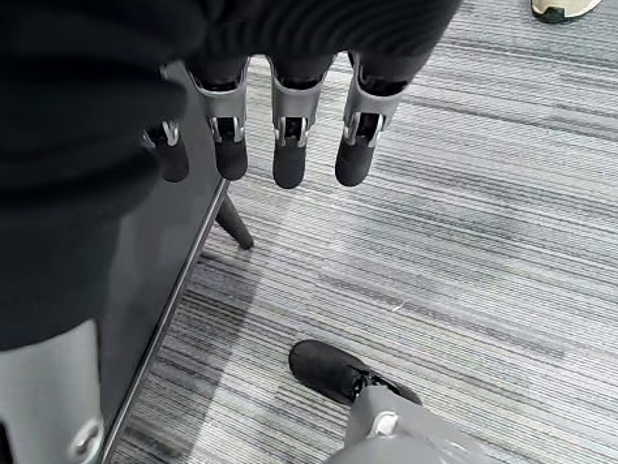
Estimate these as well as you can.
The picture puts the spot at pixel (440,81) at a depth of 0.700 m.
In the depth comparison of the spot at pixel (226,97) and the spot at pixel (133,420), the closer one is the spot at pixel (226,97).
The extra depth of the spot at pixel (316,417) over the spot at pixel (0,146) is 0.490 m.
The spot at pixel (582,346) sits 0.541 m from the camera.
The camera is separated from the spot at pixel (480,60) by 0.704 m.
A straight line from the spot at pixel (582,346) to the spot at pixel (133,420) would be 0.609 m long.
